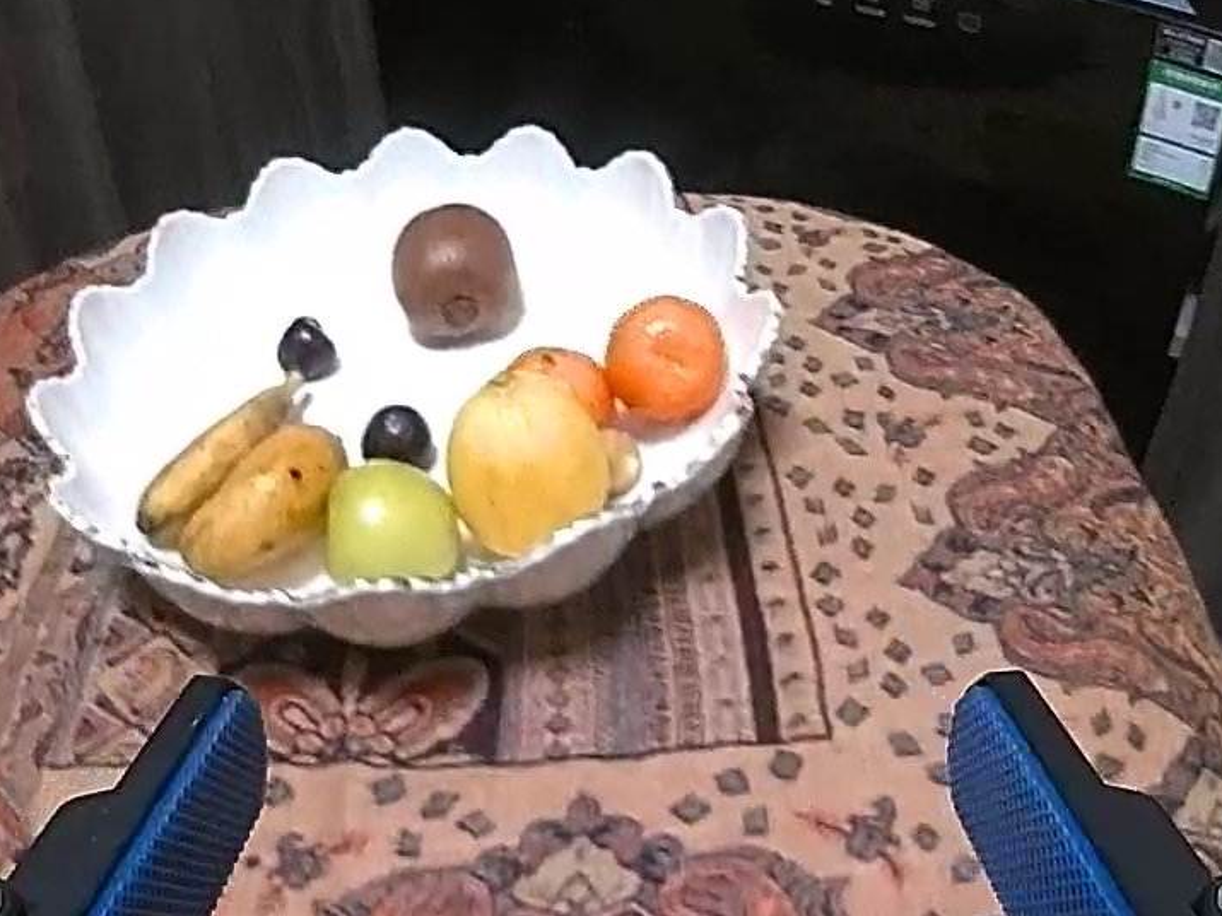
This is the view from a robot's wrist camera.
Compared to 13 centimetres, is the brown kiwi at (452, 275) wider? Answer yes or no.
No.
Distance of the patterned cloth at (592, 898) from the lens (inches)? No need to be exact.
11
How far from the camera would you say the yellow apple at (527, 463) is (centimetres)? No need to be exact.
33
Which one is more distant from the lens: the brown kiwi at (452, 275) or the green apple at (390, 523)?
brown kiwi
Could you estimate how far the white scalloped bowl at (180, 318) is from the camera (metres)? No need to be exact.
0.44
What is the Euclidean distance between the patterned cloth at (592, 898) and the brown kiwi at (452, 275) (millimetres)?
264
